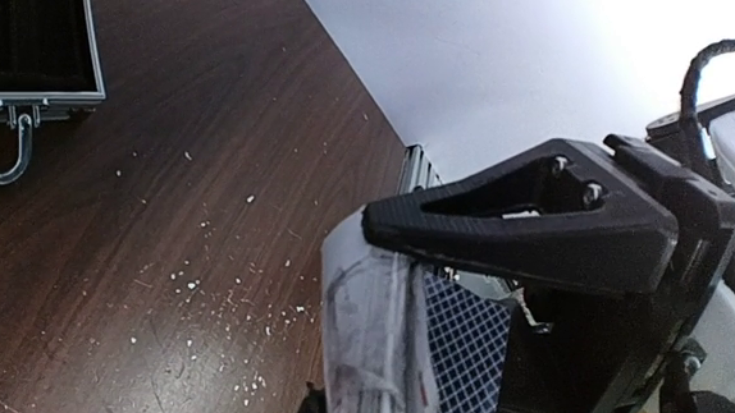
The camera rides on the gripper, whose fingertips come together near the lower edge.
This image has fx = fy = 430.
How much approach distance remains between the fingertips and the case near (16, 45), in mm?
Approx. 146 mm.
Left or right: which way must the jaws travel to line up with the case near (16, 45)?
I'd say left.
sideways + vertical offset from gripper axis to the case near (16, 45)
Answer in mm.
It's 208 mm to the left and 85 mm up.
